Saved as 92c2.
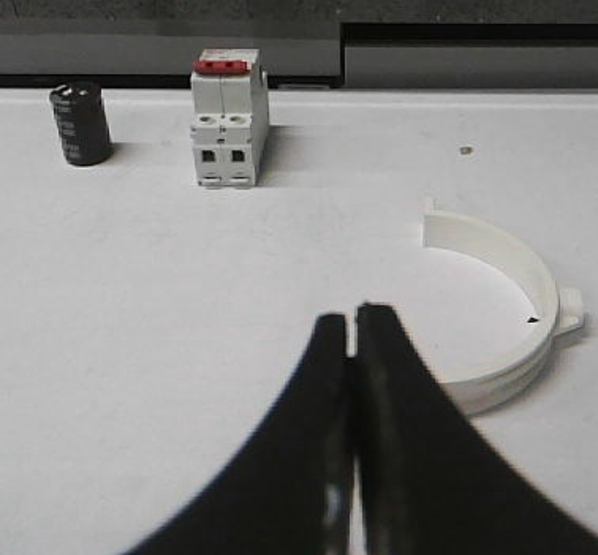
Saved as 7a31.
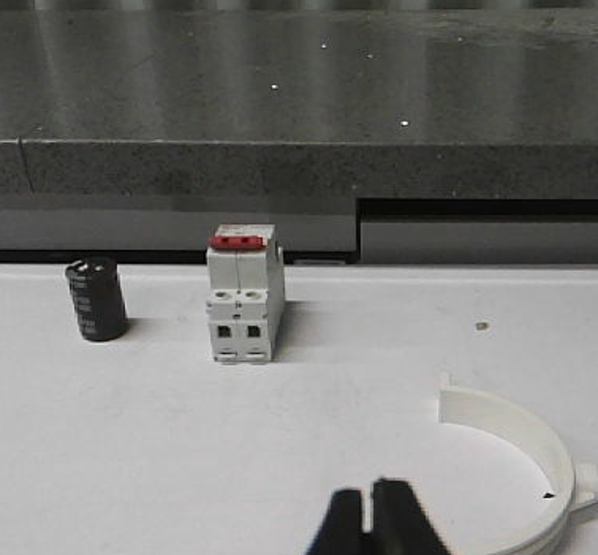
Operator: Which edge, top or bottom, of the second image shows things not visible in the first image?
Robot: top
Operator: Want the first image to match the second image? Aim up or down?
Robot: up
